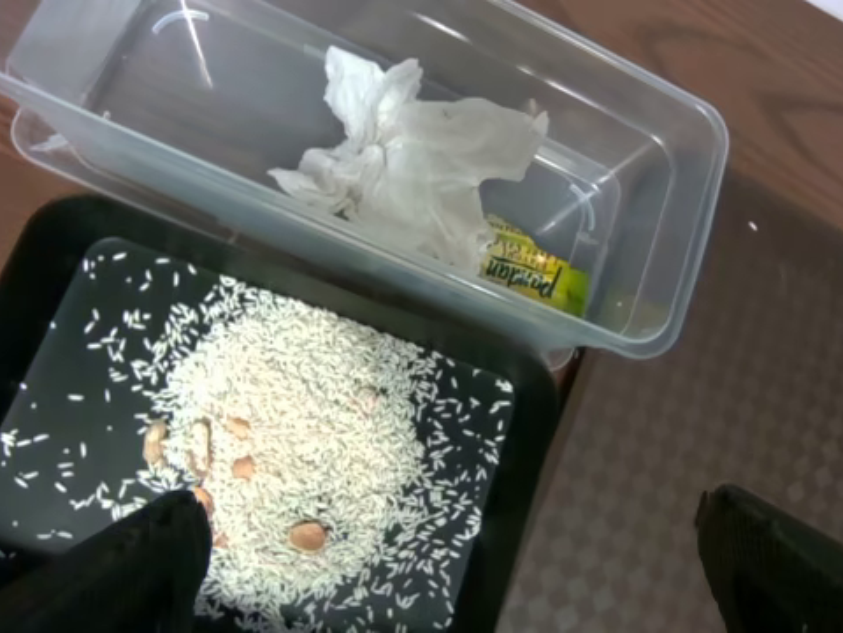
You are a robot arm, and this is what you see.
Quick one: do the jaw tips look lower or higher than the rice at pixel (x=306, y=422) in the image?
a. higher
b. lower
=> b
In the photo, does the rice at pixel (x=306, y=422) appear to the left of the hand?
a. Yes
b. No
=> a
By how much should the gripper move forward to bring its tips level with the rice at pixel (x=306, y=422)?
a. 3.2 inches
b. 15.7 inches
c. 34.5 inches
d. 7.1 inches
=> d
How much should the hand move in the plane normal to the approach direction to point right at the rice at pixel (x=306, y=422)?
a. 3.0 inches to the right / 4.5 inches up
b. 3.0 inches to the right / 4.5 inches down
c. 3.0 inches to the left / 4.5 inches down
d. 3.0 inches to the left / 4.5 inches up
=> c
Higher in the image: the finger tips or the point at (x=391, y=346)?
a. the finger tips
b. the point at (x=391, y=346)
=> b
